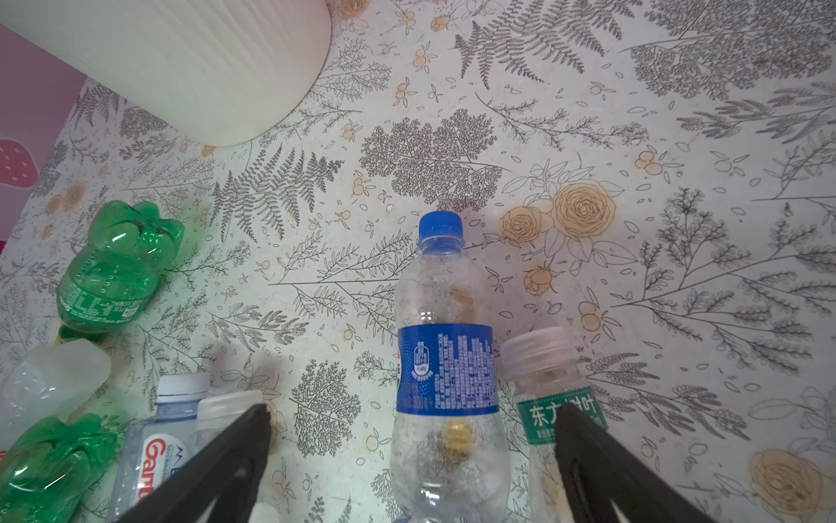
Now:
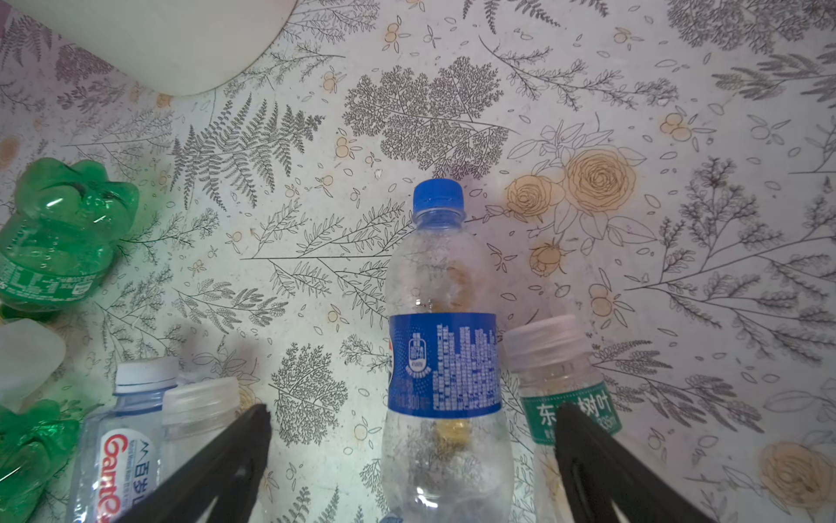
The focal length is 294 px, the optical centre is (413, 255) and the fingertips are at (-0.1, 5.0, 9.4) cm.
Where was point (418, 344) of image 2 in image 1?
[422, 351]
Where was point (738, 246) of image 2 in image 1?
[712, 266]
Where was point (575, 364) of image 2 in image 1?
[563, 370]
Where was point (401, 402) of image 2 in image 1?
[407, 403]
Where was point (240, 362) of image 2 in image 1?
[264, 378]
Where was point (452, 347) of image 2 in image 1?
[451, 353]
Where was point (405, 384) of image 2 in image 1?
[411, 387]
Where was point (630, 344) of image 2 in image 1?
[619, 356]
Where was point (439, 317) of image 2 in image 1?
[441, 328]
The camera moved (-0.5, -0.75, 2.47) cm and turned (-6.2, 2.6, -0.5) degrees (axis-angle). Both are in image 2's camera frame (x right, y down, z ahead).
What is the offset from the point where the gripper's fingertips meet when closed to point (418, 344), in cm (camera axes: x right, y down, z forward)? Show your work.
In image 1: (422, 351)
Lens distortion: small
With the camera's turn undone = (422, 351) rotated by (6.2, -2.6, 0.5) degrees = (408, 317)
Disparity in y = 317 − 344 = -27 px
Pixels from centre = 317 − 255 = 62 px
Depth = (focal length × move down − pixels from centre × move ahead) ÷ disparity = (294 × (-0.75) − 62 × 2.47) ÷ (-27) = (-220.5 − 153.14) ÷ (-27) = -373.64 ÷ (-27) = 13.8 cm
Right of the camera ≈ 0.2 cm
Down from the camera ≈ 3.9 cm
From the fingertips = (right, down, depth) − fingertips = (0.2, 3.9, 13.8) − (-0.1, 5.0, 9.4) = (0.3, -1.1, 4.4) cm
Between the fingers? no
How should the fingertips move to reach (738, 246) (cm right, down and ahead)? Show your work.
In image 1: (712, 266)
Lens distortion: small
With the camera's turn undone = (712, 266) rotated by (6.2, -2.6, 0.5) degrees = (686, 237)
Disparity in x = 686 − 738 = -52 px
Pixels from centre = 686 − 413 = 273 px
Depth = (focal length × move right − pixels from centre × move ahead) ÷ disparity = (294 × (-0.5) − 273 × 2.47) ÷ (-52) = (-147 − 674.31) ÷ (-52) = -821.31 ÷ (-52) = 15.8 cm
Right of the camera ≈ 17.6 cm
Down from the camera ≈ -0.4 cm
From the fingertips = (right, down, depth) − fingertips = (17.6, -0.4, 15.8) − (-0.1, 5.0, 9.4) = (17.7, -5.4, 6.4) cm
Between the fingers? no
